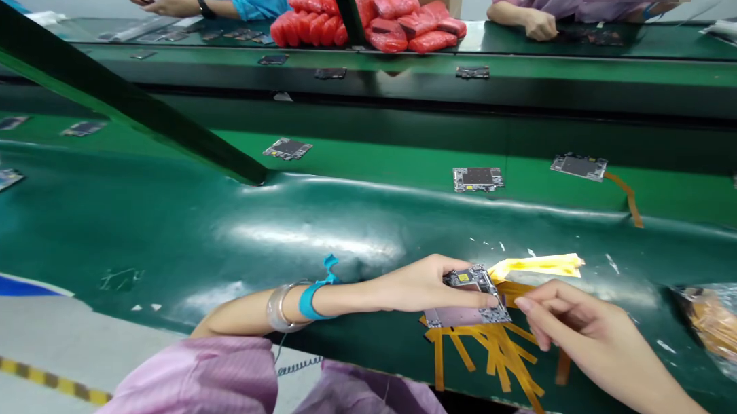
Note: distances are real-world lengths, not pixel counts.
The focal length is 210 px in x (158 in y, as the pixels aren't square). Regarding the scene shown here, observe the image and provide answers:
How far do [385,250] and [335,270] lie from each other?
86 millimetres

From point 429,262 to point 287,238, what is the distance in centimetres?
27.7

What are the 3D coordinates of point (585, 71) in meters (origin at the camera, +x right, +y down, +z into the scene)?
(0.612, -0.512, 0.438)

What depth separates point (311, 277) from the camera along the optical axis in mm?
386

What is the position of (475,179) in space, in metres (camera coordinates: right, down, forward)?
(0.202, -0.068, 0.366)

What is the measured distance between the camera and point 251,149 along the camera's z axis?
0.555 metres

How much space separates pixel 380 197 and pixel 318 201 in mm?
120

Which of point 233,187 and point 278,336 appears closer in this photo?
point 278,336

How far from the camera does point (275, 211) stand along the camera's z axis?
45.4 centimetres

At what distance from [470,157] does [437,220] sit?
0.638 feet

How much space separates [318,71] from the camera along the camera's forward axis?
2.158ft

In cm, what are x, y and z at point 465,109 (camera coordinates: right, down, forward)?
(23.6, -31.8, 45.8)

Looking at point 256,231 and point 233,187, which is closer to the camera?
point 256,231

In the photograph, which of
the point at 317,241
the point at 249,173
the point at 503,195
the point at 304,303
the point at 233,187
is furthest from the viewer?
the point at 233,187

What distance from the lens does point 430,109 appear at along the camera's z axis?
0.484m

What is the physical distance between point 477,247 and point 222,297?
0.420 meters

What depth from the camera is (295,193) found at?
0.453 m

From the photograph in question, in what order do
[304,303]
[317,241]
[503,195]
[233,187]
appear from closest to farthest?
1. [304,303]
2. [503,195]
3. [317,241]
4. [233,187]

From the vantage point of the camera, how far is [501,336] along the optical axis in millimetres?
267

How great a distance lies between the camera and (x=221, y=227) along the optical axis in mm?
480

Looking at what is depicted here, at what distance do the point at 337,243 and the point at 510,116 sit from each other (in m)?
0.529

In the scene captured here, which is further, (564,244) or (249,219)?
(249,219)

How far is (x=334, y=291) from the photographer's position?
9.78 inches
